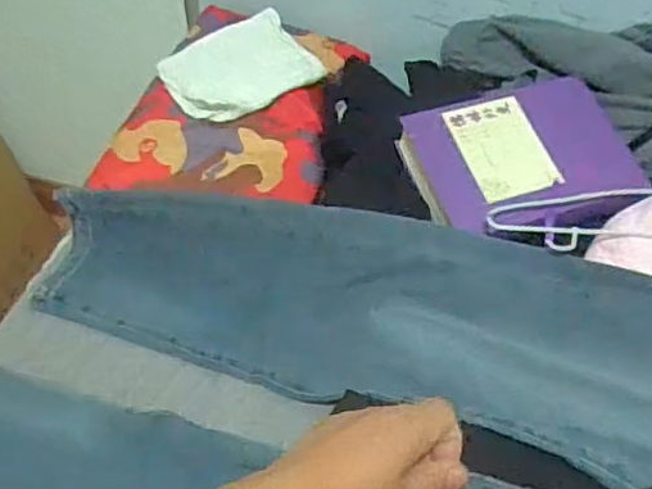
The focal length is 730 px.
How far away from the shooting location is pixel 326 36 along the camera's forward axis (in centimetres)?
84.7

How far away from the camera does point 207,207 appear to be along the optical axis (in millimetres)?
681

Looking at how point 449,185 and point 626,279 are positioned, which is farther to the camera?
point 449,185

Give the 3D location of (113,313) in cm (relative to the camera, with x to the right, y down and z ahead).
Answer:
(-19.5, 6.4, 66.3)

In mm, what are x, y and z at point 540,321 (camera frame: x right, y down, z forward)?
(169, 61, 572)

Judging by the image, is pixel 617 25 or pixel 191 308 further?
pixel 617 25

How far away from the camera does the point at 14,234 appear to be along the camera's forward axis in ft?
3.812

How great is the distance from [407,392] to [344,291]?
0.104m

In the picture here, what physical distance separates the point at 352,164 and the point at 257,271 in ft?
0.457

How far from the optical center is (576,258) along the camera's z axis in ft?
1.893

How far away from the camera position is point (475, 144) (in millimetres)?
657

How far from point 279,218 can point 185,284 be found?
0.106m

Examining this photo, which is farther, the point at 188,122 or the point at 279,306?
the point at 188,122

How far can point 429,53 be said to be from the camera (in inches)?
32.47

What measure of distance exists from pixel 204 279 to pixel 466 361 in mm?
249

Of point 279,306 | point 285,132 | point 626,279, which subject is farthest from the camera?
point 285,132

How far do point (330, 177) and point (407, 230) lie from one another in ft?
0.343

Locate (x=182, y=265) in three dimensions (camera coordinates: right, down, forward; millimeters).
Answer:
(-133, 19, 675)

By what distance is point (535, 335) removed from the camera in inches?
22.47

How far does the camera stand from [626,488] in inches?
18.14

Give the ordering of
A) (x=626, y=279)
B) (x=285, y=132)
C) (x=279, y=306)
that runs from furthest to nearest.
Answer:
1. (x=285, y=132)
2. (x=279, y=306)
3. (x=626, y=279)

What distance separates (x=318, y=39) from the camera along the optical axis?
0.841 meters

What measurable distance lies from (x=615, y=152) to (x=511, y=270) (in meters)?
0.170
